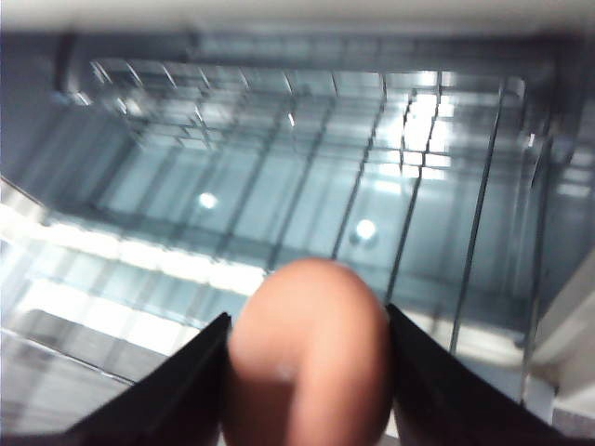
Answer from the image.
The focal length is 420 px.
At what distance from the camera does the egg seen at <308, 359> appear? From the lens, the egg seen at <308, 359> is about 86 millimeters away.
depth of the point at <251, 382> The point at <251, 382> appears at a camera distance of 86 millimeters.
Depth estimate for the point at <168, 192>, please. From the viewpoint of this photo, the point at <168, 192> is 270 millimeters away.
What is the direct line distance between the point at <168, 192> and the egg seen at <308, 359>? The point at <168, 192> and the egg seen at <308, 359> are 209 millimeters apart.
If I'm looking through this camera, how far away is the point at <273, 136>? The distance between the lens and the point at <273, 136> is 269 millimeters.
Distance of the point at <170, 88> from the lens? Relative to the camera, the point at <170, 88> sits at a depth of 282 millimeters.
